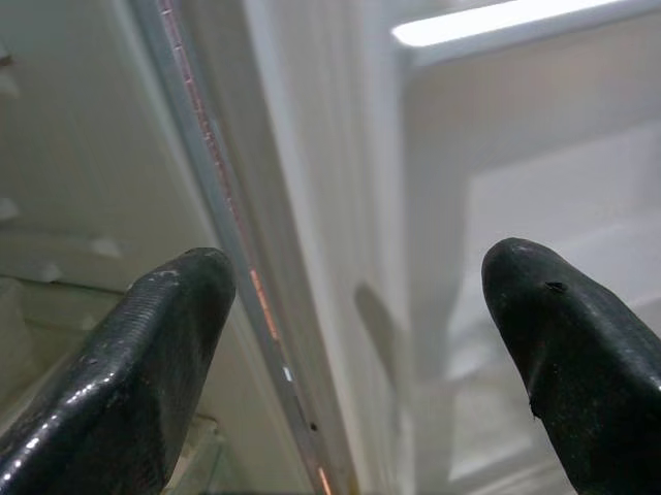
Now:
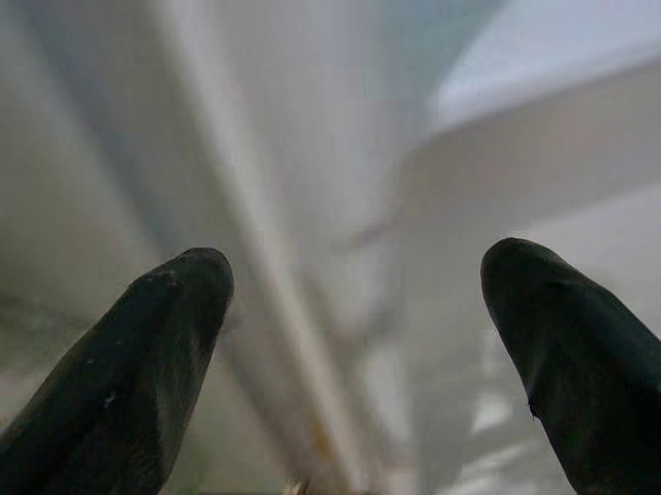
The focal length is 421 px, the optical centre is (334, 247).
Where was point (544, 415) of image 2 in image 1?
on the gripper
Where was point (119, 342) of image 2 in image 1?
on the gripper
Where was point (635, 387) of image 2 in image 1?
on the gripper
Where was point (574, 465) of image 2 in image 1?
on the gripper
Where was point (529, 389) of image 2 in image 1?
on the gripper
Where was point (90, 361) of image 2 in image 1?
on the gripper
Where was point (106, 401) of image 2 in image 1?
on the gripper
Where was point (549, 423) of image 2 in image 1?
on the gripper
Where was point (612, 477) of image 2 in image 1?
on the gripper
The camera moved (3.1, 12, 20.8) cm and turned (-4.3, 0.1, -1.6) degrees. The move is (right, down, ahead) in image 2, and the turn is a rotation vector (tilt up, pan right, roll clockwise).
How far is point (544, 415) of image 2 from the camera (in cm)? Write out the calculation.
Match in image 1: it moves with the camera, so can't triangulate
Depth ≈ 7.7 cm
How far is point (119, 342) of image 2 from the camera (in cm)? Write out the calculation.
Match in image 1: it moves with the camera, so can't triangulate
Depth ≈ 6.2 cm
